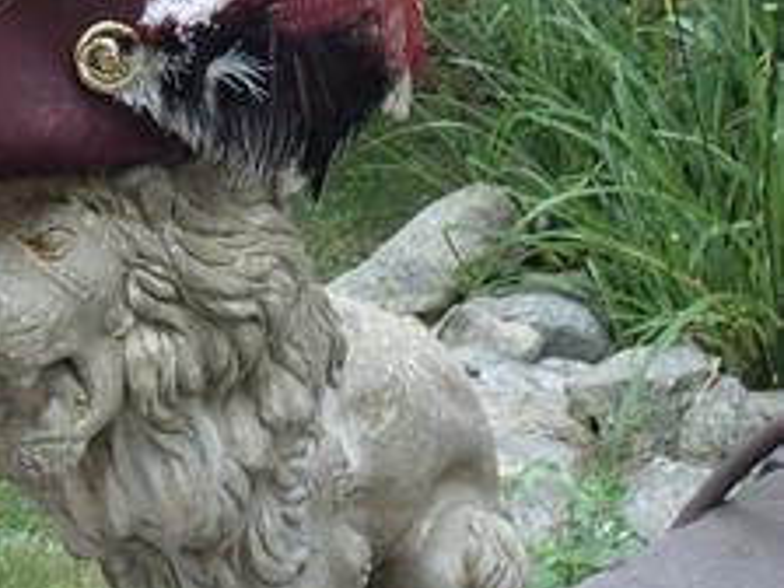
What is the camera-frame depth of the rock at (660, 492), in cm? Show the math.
Edges: (693, 461), (635, 536)
Physical size across the line of sight ≈ 10.1 cm
Apparent size = √((693 − 635)² + (536 − 461)²) = 95 px
Focal length ≈ 1950 px
Depth = focal length × physical size / apparent size = 1950 × 10.1 / 95 = 207.3 cm
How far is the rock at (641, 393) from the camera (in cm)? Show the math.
Edges: (570, 377), (716, 376)
Physical size across the line of sight ≈ 16.6 cm
Apparent size = √((716 − 570)² + (377 − 376)²) = 146 px
Depth = focal length × physical size / apparent size = 1950 × 16.6 / 146 = 221.7 cm
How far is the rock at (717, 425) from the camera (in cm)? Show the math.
Edges: (747, 389), (679, 457)
Physical size across the line of sight ≈ 10.9 cm
Apparent size = √((747 − 679)² + (457 − 389)²) = 96 px
Depth = focal length × physical size / apparent size = 1950 × 10.9 / 96 = 221.4 cm
